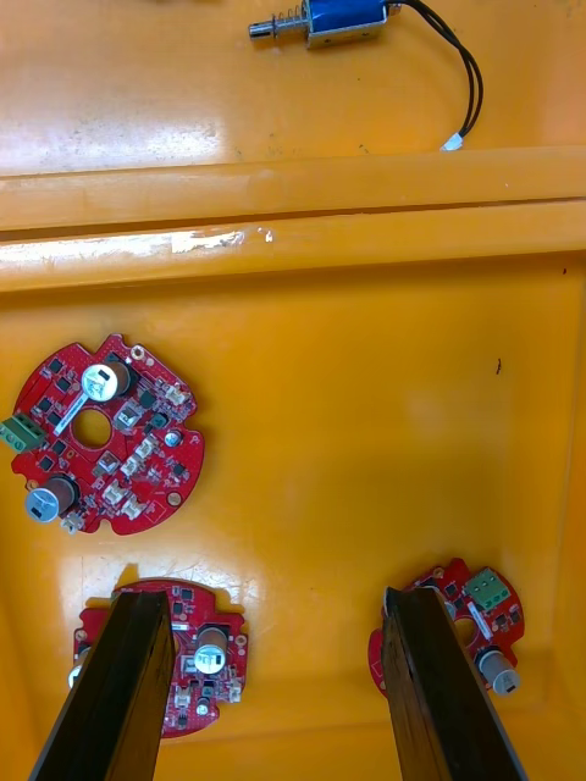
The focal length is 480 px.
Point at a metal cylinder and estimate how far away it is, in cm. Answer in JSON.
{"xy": [54, 497], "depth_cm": 20.9}
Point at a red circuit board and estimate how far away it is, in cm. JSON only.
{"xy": [198, 608], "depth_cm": 25.2}
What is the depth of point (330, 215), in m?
0.148
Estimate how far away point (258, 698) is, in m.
0.274
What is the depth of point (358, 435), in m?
0.234
